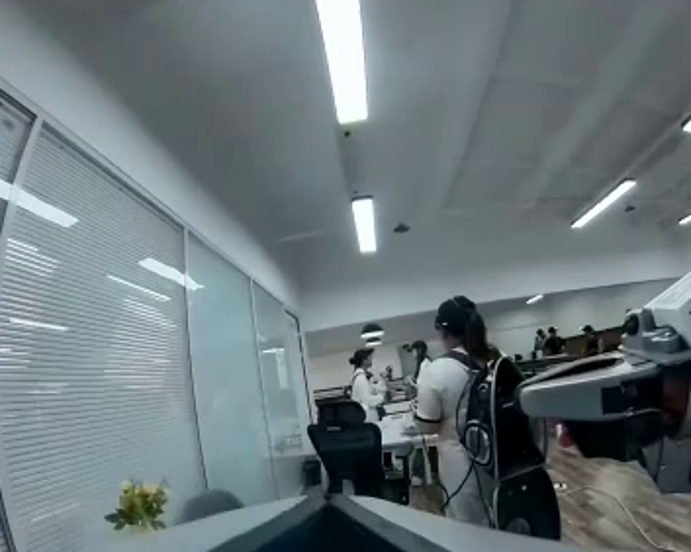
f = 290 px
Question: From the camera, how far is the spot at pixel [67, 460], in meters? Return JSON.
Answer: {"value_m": 0.61}

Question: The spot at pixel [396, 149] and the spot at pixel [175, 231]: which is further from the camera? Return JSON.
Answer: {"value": "spot at pixel [396, 149]"}

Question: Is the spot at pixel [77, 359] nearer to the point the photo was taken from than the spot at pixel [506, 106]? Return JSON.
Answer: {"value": true}

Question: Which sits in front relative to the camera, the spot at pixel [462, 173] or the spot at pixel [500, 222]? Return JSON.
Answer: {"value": "spot at pixel [462, 173]"}

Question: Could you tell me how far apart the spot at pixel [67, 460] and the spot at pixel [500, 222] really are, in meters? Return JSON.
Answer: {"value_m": 5.69}

